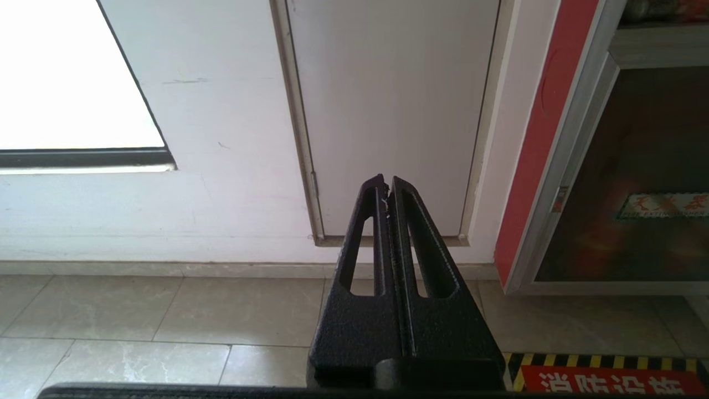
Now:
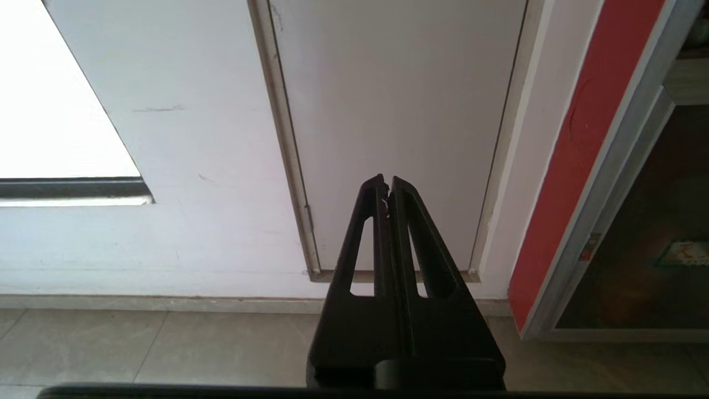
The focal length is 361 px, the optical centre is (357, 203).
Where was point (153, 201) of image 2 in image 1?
[175, 168]
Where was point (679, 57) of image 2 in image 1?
[619, 27]
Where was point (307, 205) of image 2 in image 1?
[313, 171]
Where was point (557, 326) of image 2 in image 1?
[536, 278]
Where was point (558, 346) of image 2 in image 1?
[539, 303]
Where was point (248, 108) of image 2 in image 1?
[264, 80]
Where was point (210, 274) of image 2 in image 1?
[223, 239]
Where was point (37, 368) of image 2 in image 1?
[67, 325]
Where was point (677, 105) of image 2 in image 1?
[621, 69]
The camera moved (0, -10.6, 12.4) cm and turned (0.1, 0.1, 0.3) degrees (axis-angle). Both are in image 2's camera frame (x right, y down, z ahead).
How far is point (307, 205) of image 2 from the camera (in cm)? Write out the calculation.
Match in image 1: (313, 171)
Lens distortion: small
With the camera's turn undone = (313, 171) rotated by (-0.1, -0.1, -0.3) degrees = (312, 172)
Parallax in y = 172 - 205 = -33 px
Pixels from centre = 172 - 203 = -31 px
Depth = (focal length · move down - pixels from centre · move ahead) / parallax = (361 · (-10.6) - (-31) · 12.4) / (-33) = (-3826.6 - (-384.4)) / (-33) = -3442.2 / (-33) = 104.3 cm
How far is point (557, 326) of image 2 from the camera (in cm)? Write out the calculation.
Match in image 1: (536, 278)
Lens distortion: small
With the camera's turn undone = (536, 278) rotated by (-0.1, -0.1, -0.3) degrees = (536, 278)
Parallax in y = 278 - 326 = -48 px
Pixels from centre = 278 - 203 = 75 px
Depth = (focal length · move down - pixels from centre · move ahead) / parallax = (361 · (-10.6) - 75 · 12.4) / (-48) = (-3826.6 - 930) / (-48) = -4756.6 / (-48) = 99.1 cm
